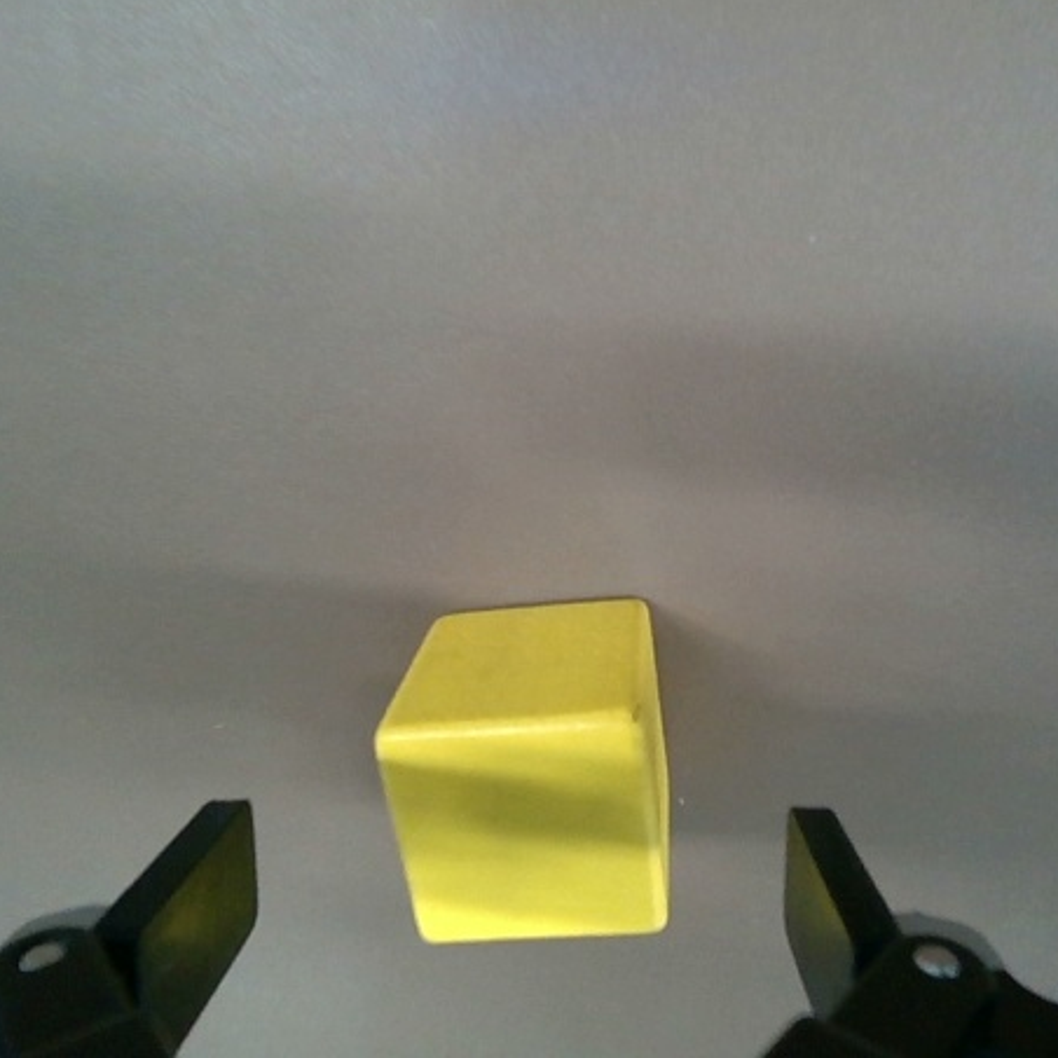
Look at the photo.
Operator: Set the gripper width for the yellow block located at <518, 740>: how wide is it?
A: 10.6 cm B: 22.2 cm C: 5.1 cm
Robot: C: 5.1 cm
